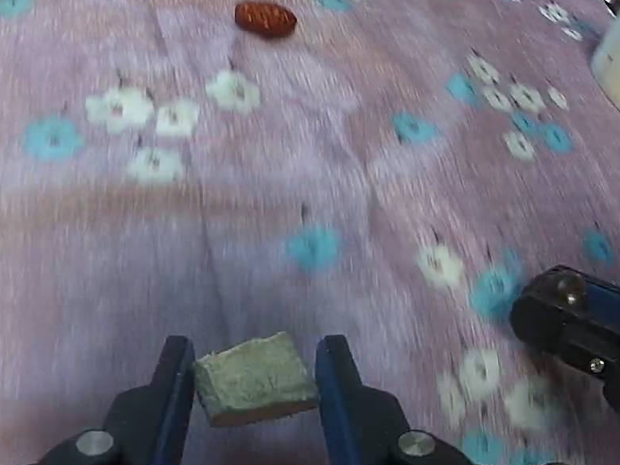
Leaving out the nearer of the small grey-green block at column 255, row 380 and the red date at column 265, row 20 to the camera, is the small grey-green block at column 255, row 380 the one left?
No.
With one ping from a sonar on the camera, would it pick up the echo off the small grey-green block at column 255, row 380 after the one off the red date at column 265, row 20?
No.
